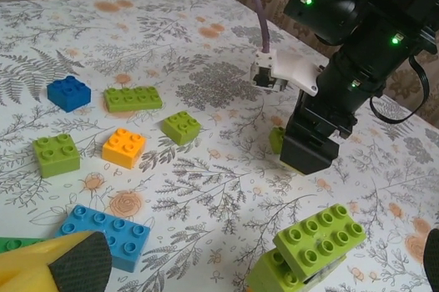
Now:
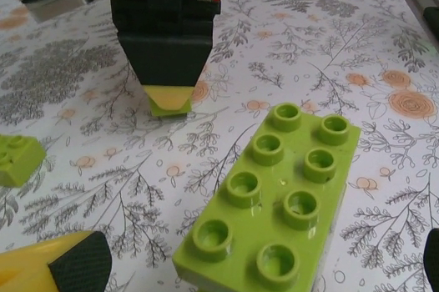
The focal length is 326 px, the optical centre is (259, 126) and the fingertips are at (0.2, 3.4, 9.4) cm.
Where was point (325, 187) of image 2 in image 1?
[338, 247]
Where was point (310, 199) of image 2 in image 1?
[331, 246]
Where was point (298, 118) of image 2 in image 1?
[345, 215]
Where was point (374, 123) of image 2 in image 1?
[386, 244]
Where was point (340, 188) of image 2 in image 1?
[343, 252]
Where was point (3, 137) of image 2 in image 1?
[187, 115]
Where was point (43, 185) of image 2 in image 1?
[190, 152]
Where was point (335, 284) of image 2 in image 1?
out of view
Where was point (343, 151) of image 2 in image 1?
[353, 240]
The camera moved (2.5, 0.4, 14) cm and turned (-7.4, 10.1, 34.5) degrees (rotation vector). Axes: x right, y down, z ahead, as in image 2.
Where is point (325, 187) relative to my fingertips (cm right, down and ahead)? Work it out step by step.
In image 1: (338, 247)
Lens distortion: small
With the camera's turn undone = (338, 247) rotated by (7.4, -10.1, -34.5) degrees = (319, 155)
Shift in y = 155 - 187 = -32 px
Pixels from centre = 155 - 126 = 29 px
Depth = (focal length * move down - pixels from centre * move ahead) / shift = (326 * 0.4 - 29 * 14) / (-32) = (130.4 - 406) / (-32) = -275.6 / (-32) = 8.6 cm
Right of the camera = (x - centre x) * depth / focal length = (325 - 259) * 8.6 / 326 = 1.7 cm
Down from the camera = (y - centre y) * depth / focal length = (187 - 126) * 8.6 / 326 = 1.6 cm
From the fingertips = (right, down, depth) - fingertips = (1.7, 1.6, 8.6) - (0.2, 3.4, 9.4) = (1.5, -1.8, -0.8) cm
Would closing now pinch that exact spot? no
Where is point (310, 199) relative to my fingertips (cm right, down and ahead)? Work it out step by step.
In image 1: (331, 246)
Lens distortion: small
With the camera's turn undone = (331, 246) rotated by (7.4, -10.1, -34.5) degrees = (314, 158)
Shift in y = 158 - 199 = -41 px
Pixels from centre = 158 - 126 = 32 px
Depth = (focal length * move down - pixels from centre * move ahead) / shift = (326 * 0.4 - 32 * 14) / (-41) = (130.4 - 448) / (-41) = -317.6 / (-41) = 7.7 cm
Right of the camera = (x - centre x) * depth / focal length = (310 - 259) * 7.7 / 326 = 1.2 cm
Down from the camera = (y - centre y) * depth / focal length = (199 - 126) * 7.7 / 326 = 1.7 cm
From the fingertips = (right, down, depth) - fingertips = (1.2, 1.7, 7.7) - (0.2, 3.4, 9.4) = (1.0, -1.7, -1.7) cm
Would closing now pinch that exact spot? no
